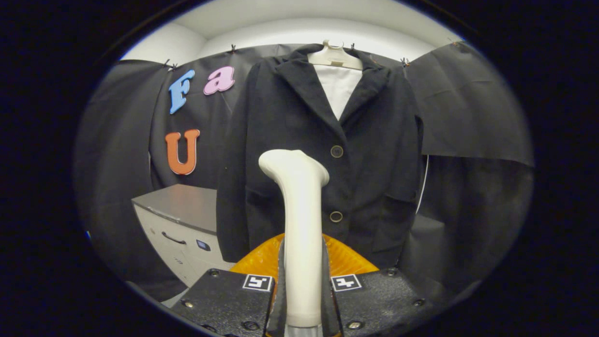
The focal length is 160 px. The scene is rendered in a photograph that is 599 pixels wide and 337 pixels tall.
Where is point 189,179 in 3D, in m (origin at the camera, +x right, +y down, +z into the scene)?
(-0.634, 0.063, 0.756)

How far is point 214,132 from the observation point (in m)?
0.73

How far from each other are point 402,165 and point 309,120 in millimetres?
194

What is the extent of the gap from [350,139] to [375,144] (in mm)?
50

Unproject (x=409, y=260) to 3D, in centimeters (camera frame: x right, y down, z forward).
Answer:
(66.7, 62.8, 61.8)

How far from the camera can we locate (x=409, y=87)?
0.27m

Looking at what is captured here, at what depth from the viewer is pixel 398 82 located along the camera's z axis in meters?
0.26

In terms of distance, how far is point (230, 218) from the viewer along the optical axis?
251mm

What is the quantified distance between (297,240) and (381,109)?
11.38 inches

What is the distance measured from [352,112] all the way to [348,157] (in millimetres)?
90

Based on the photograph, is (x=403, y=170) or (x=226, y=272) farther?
(x=403, y=170)

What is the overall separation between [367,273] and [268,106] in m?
0.28

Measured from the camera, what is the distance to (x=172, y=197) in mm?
424

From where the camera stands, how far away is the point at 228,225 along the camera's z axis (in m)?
0.25

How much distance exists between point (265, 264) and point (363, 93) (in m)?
0.31

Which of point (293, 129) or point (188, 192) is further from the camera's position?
point (188, 192)

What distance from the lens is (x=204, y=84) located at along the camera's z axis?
2.240 feet

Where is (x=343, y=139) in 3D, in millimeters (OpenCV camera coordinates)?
(70, -52, 241)

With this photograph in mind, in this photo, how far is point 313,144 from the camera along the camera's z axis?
0.814 feet

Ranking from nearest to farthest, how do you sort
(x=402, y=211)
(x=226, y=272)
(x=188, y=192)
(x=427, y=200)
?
(x=226, y=272)
(x=402, y=211)
(x=188, y=192)
(x=427, y=200)

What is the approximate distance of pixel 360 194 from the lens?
0.25 meters

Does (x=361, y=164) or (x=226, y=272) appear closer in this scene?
(x=226, y=272)

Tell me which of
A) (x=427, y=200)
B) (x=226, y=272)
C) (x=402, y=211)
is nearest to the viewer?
(x=226, y=272)
